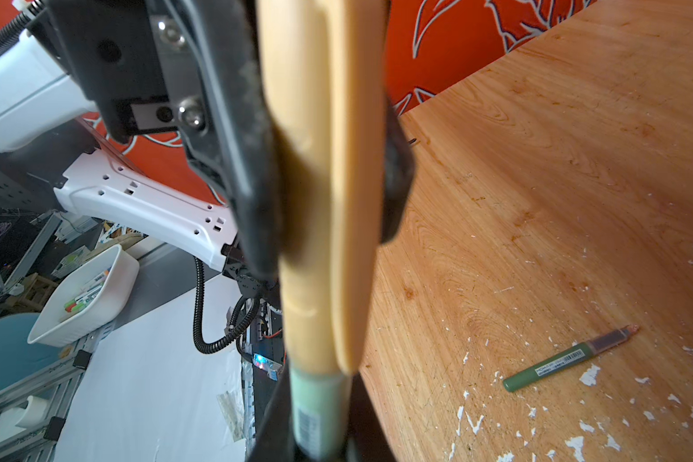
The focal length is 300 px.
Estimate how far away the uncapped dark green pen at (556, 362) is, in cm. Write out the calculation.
Real span: about 12.7 cm
Opposite edges: (504, 385), (638, 327)
Span in the image = sqrt((638 - 504)^2 + (385 - 327)^2) = 146 px
Distance = focal length * real span / span in the image = 300 * 12.7 / 146 = 26.1 cm
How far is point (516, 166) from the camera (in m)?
0.431
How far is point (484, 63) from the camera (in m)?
0.657
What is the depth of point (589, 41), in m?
0.517
